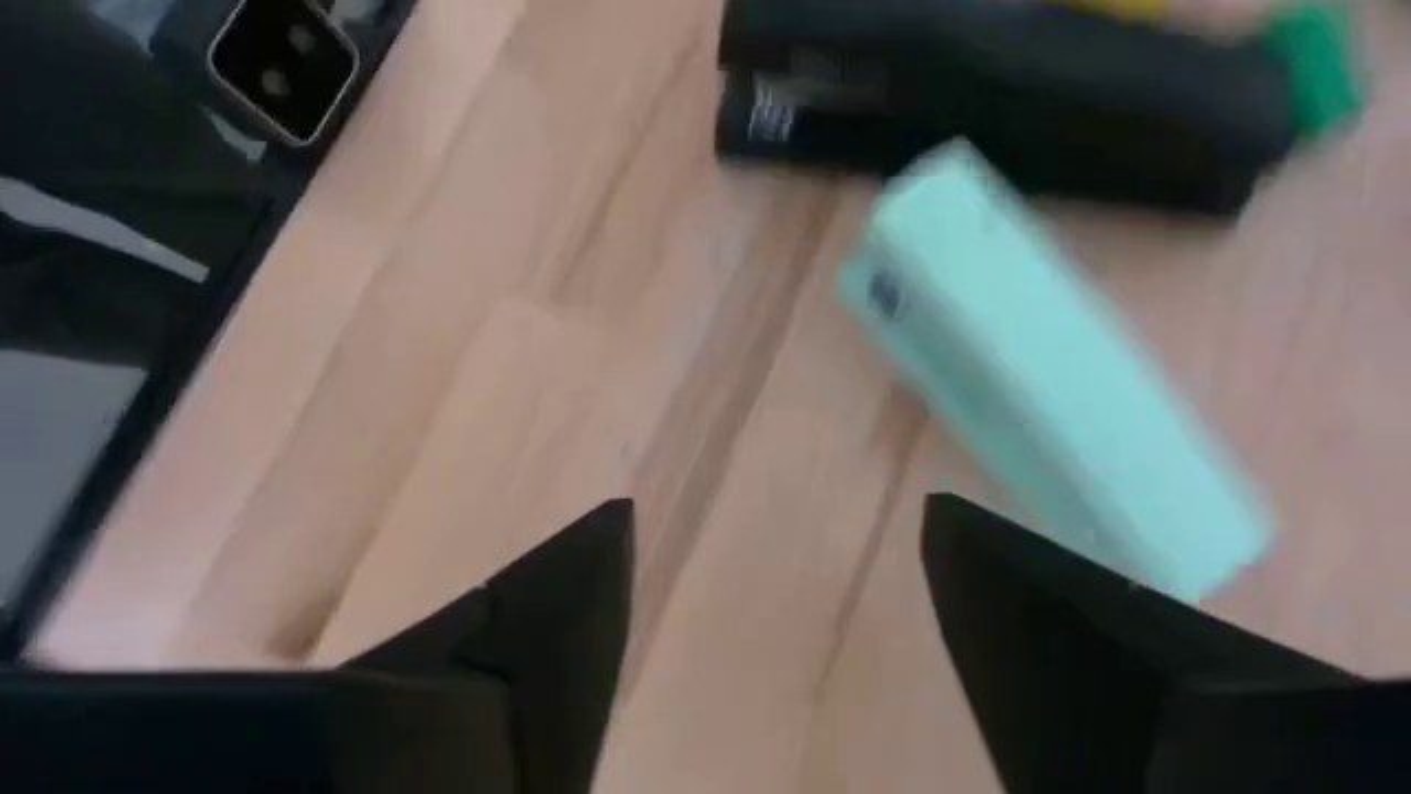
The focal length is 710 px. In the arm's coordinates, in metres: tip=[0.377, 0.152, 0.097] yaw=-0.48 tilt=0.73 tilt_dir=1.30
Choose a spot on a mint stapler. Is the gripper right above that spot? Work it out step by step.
Mint stapler: at (1061, 431)
Spot straight below the gripper: (808, 582)
Gap right in the image ≈ 0.058 m
Gap up in the image ≈ 0.027 m
Image right, in the arm's axes = (cos(yaw), sin(yaw)) = (cos(-0.48), sin(-0.48)) = (0.887, -0.462)
Image up, in the arm's axes = (-sin(yaw), cos(yaw)) = (0.462, 0.887)
Move = gap right * image right + gap up * image up = 0.058 * (0.887, -0.462) + 0.027 * (0.462, 0.887) = (0.064, -0.003) m
New position = tip + move = (0.377, 0.152) + (0.064, -0.003) = (0.441, 0.149) m
Distance to move = sqrt(0.064^2 + (-0.003)^2) = 0.064 m
Lined up (within 0.02 m)? 0.064 >= 0.02, so no
